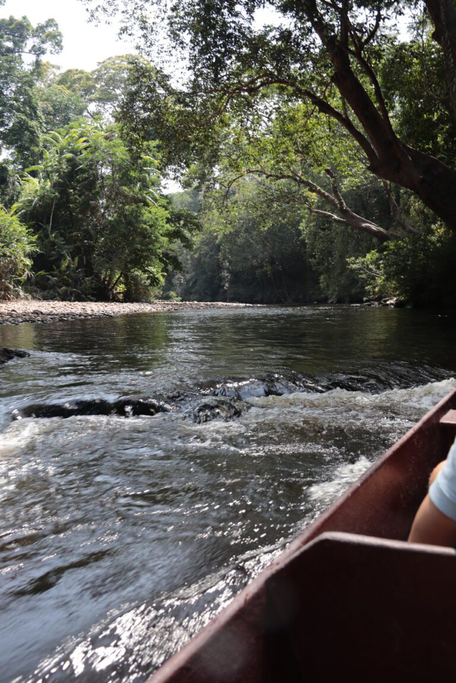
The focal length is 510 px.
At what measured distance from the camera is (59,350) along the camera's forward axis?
389 inches

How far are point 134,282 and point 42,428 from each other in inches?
921

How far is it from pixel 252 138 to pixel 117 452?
14285mm

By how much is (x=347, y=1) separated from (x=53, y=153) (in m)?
19.9

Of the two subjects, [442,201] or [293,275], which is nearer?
[442,201]

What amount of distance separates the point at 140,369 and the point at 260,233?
35817 mm

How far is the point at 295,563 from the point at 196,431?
11.9 feet

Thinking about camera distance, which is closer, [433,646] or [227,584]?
[433,646]

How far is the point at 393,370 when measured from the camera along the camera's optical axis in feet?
23.9

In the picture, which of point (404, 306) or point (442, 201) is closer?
point (442, 201)

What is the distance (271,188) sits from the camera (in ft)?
74.3

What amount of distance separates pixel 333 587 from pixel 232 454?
3002 mm

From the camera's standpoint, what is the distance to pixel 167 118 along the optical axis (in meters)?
13.6

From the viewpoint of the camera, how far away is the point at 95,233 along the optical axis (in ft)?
83.7

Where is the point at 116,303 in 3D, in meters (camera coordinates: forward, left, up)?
(25.31, 5.51, 1.89)

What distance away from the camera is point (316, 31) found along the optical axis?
11.2m

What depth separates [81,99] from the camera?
150 feet

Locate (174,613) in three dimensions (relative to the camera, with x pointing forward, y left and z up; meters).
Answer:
(2.23, 0.23, -1.18)

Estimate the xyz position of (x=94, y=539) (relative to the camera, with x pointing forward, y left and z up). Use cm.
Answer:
(287, 74, -111)

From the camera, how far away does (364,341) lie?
417 inches

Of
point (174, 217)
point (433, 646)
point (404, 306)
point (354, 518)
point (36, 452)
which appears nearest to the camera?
point (433, 646)

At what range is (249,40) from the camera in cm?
1169

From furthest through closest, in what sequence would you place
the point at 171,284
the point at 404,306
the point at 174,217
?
the point at 171,284
the point at 174,217
the point at 404,306
